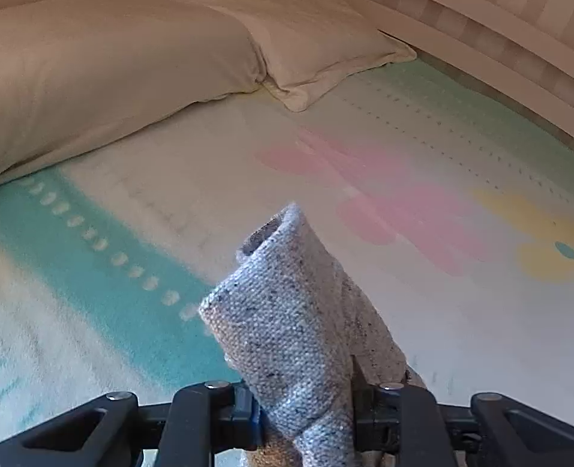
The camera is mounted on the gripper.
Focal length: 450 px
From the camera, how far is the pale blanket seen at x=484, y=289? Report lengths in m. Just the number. 0.460
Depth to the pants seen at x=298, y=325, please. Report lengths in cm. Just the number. 10.4
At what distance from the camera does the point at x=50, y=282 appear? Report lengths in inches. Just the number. 11.4
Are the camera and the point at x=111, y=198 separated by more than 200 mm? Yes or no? Yes
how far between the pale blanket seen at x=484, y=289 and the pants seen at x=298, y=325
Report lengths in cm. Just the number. 41.7
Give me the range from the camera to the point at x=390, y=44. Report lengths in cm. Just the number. 114.8
